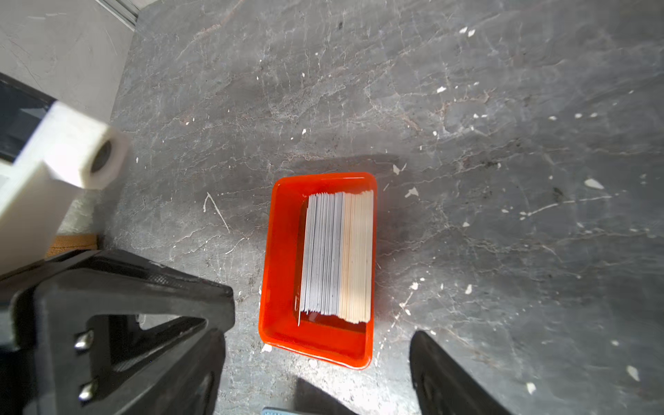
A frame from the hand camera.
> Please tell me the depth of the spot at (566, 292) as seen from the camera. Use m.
The spot at (566, 292) sits about 0.151 meters away.
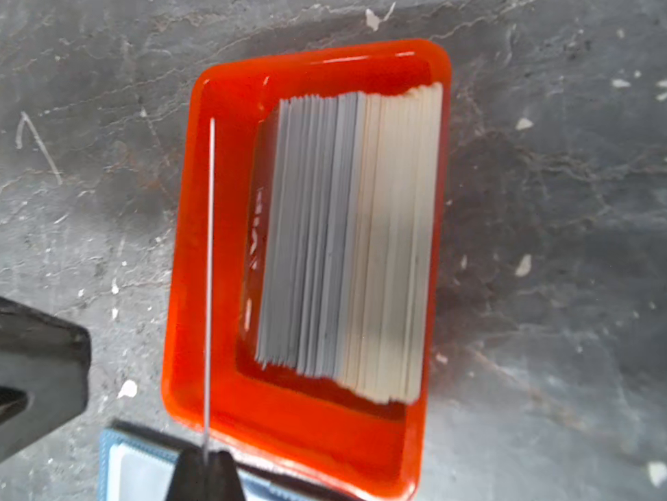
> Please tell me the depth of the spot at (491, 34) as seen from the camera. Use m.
The spot at (491, 34) sits about 0.182 meters away.
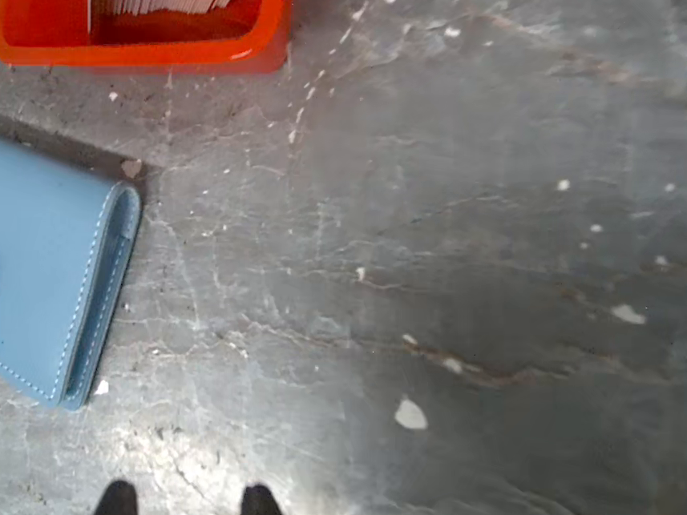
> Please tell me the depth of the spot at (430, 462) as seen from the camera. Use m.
The spot at (430, 462) sits about 0.159 meters away.
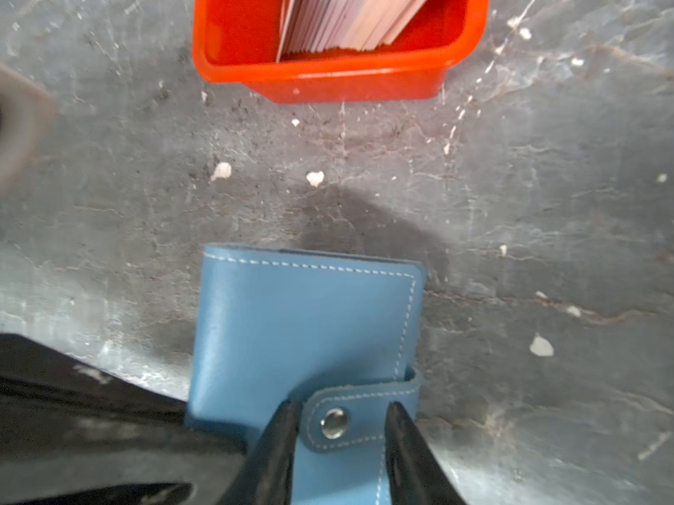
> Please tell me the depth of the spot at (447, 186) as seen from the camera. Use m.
The spot at (447, 186) sits about 0.116 meters away.
